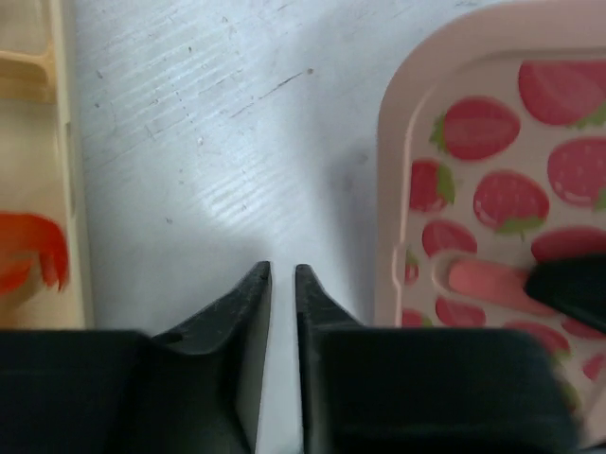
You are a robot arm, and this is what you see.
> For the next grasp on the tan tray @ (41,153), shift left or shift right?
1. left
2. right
1
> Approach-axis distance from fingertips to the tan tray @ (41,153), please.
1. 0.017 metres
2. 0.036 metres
1
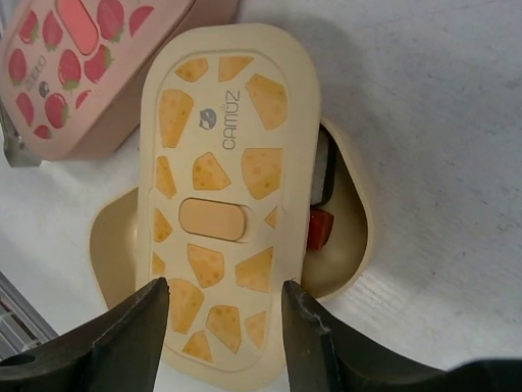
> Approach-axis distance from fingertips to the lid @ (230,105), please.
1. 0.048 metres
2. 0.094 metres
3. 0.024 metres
2
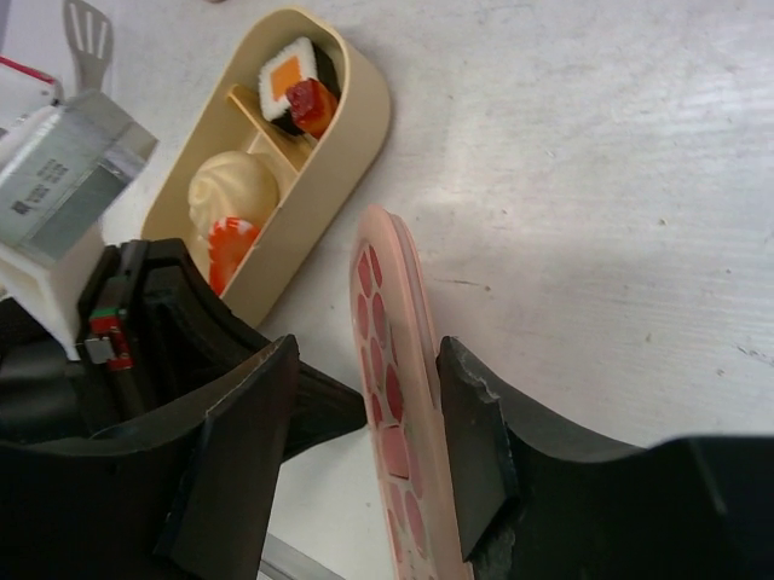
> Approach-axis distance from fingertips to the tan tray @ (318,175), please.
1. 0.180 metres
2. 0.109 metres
2
